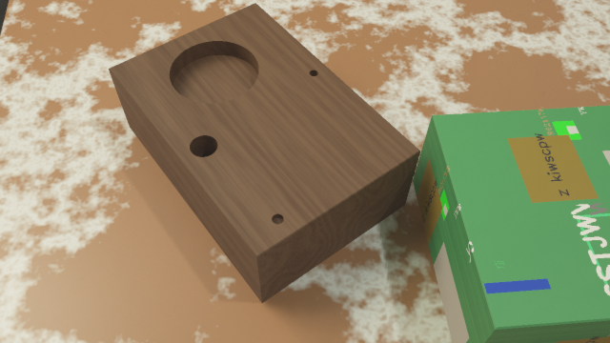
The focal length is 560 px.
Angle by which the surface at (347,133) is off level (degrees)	0
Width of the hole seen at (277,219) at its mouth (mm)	6
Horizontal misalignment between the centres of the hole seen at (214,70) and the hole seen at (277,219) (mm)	111
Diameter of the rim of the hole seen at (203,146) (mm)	15
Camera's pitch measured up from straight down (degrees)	36
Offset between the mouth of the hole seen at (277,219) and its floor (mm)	3
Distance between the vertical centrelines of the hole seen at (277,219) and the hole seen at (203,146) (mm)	61
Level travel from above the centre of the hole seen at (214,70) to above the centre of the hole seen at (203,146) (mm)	58
